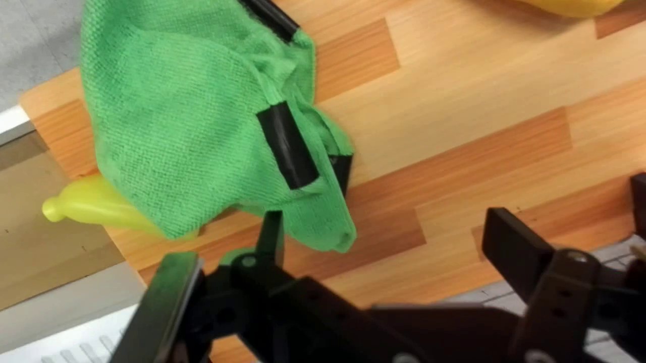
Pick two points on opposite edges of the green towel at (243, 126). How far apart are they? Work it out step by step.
True size ≈ 13.3 cm
Endpoints: (92, 126), (336, 126)
Size in pixels = 336 - 92 = 244 px
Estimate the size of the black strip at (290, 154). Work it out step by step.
True size ≈ 4.7 cm
Endpoints: (269, 108), (305, 185)
Size in pixels = sqrt((305 - 269)^2 + (185 - 108)^2) = 85 px
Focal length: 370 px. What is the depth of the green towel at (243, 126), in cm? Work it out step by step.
Distance = focal length * true size / size in pixels = 370 * 13.3 / 244 = 20.2 cm
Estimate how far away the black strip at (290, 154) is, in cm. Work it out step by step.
Distance = focal length * true size / size in pixels = 370 * 4.7 / 85 = 20.5 cm
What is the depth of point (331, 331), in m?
0.077
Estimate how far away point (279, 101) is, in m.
0.202
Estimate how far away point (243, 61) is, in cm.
19.7
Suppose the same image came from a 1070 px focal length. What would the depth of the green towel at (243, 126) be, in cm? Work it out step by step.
Distance = focal length * true size / size in pixels = 1070 * 13.3 / 244 = 58.3 cm
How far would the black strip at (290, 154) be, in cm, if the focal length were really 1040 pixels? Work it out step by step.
Distance = focal length * true size / size in pixels = 1040 * 4.7 / 85 = 57.5 cm
